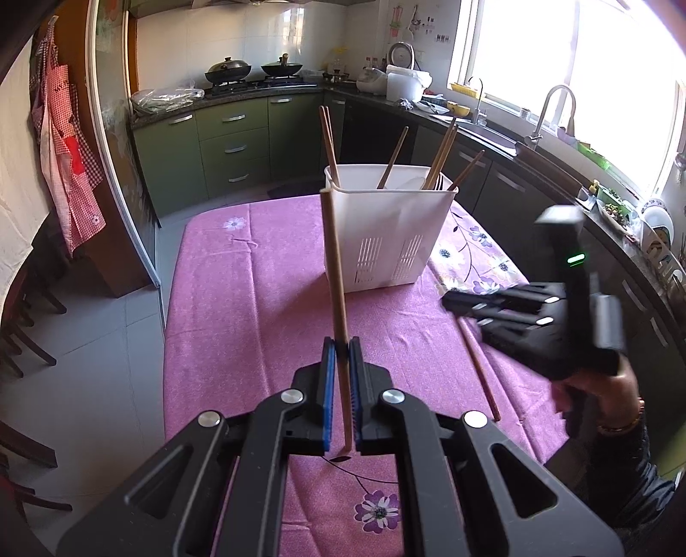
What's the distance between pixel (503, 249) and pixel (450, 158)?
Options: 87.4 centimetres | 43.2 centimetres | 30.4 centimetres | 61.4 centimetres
43.2 centimetres

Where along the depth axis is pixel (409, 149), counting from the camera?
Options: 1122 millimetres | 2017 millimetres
1122 millimetres

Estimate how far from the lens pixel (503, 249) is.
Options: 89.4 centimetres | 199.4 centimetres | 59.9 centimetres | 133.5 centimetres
89.4 centimetres

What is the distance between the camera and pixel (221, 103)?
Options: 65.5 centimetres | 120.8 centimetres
120.8 centimetres

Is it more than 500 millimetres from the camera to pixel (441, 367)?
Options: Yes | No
No

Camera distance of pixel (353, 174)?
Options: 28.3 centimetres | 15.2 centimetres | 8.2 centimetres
28.3 centimetres

